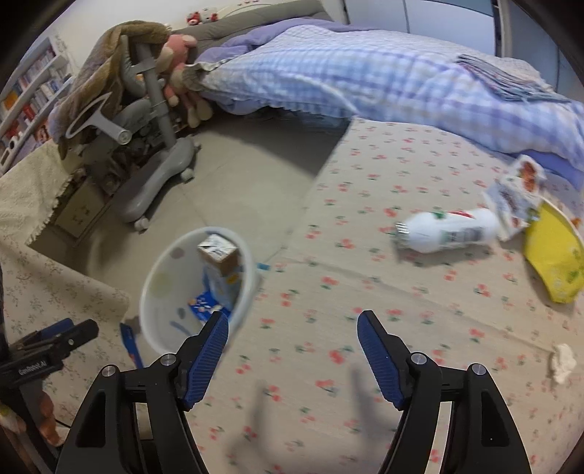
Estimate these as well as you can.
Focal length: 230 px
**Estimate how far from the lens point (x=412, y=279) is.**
About 18.2 centimeters.

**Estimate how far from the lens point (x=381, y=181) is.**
About 25.4 centimeters.

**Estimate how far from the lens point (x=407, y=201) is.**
About 22.6 centimeters.

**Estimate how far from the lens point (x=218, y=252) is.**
About 27.1 centimeters.

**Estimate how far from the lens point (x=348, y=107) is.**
About 43.8 centimeters.

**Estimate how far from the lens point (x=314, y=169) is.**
About 76.7 centimeters.

